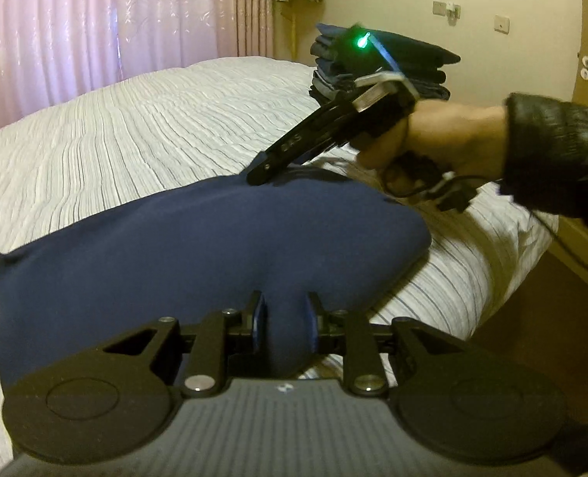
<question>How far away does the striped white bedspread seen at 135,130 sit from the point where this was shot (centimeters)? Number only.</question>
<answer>51.6</answer>
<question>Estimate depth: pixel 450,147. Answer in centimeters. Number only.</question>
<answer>20.1</answer>
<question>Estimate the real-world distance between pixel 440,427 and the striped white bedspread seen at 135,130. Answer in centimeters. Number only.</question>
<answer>65.5</answer>
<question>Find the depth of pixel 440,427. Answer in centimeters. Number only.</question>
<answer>4.2</answer>
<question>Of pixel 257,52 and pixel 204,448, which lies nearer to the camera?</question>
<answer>pixel 204,448</answer>
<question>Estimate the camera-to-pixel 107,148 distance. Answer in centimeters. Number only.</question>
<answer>44.8</answer>
